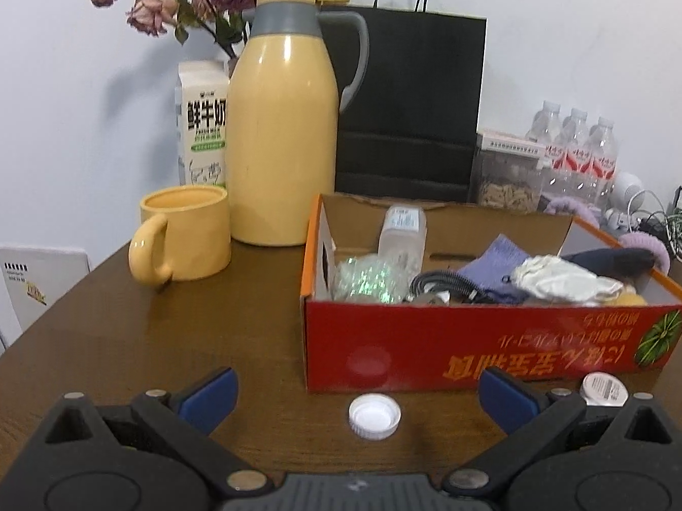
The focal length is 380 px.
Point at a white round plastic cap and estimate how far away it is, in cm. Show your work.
Location: (374, 412)
Edge pixels: (348, 416), (400, 416)
Apparent span = 400 - 348 = 52 px
Actual span ≈ 3.0 cm
Depth = focal length × actual span / apparent span = 380 × 3.0 / 52 = 21.9 cm
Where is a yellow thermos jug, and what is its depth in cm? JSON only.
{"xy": [283, 106], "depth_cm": 37.4}
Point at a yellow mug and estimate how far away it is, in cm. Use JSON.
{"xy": [182, 241], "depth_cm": 33.2}
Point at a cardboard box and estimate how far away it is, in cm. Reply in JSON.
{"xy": [356, 346], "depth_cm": 21.4}
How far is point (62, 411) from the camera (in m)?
0.070
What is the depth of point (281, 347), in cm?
27.5
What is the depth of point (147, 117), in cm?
61.1
